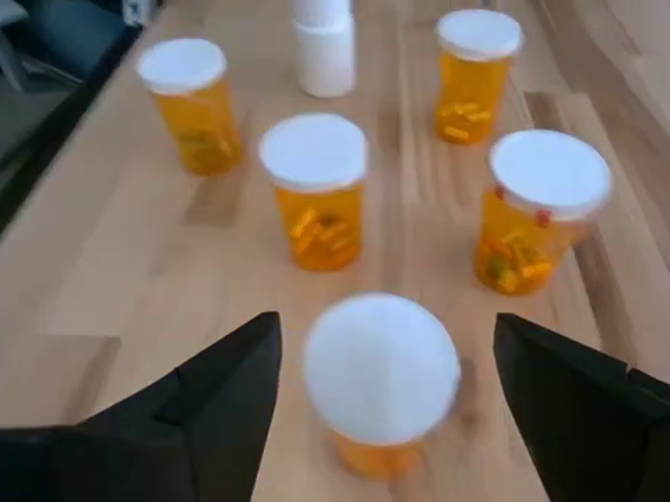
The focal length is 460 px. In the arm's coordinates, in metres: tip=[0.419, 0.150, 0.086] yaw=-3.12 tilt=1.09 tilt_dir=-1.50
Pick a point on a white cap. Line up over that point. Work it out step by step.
White cap: pixel (381, 370)
Spot straight below the gripper: (397, 377)
Offset right in the picture ≈ -0.004 m
Offset up in the picture ≈ 0.003 m
Picture right, in the arm's axes = (cos(yaw), sin(yaw)) = (cos(-3.12), sin(-3.12)) = (-1.000, -0.022)
Picture up, in the arm's axes = (-sin(yaw), cos(yaw)) = (0.022, -1.000)
Move = offset right × picture right + offset up × picture up = -0.004 × (-1.000, -0.022) + 0.003 × (0.022, -1.000) = (0.004, -0.003) m
New position = tip + move = (0.419, 0.150) + (0.004, -0.003) = (0.423, 0.147) m
Length of the move = √(0.004² + (-0.003)²) = 0.005 m
Lined up before the move (within 0.02 m)? 0.005 < 0.02, so yes
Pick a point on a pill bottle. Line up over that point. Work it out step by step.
Pill bottle: pixel (546, 195)
Spot straight below the gripper: (397, 377)
Offset right in the picture ≈ 0.061 m
Offset up in the picture ≈ 0.071 m
Picture right, in the arm's axes = (cos(yaw), sin(yaw)) = (cos(-3.12), sin(-3.12)) = (-1.000, -0.022)
Picture up, in the arm's axes = (-sin(yaw), cos(yaw)) = (0.022, -1.000)
Move = offset right × picture right + offset up × picture up = 0.061 × (-1.000, -0.022) + 0.071 × (0.022, -1.000) = (-0.059, -0.072) m
New position = tip + move = (0.419, 0.150) + (-0.059, -0.072) = (0.360, 0.078) m
Length of the move = √((-0.059)² + (-0.072)²) = 0.093 m
Lined up before the move (within 0.02 m)? 0.093 ≥ 0.02, so no
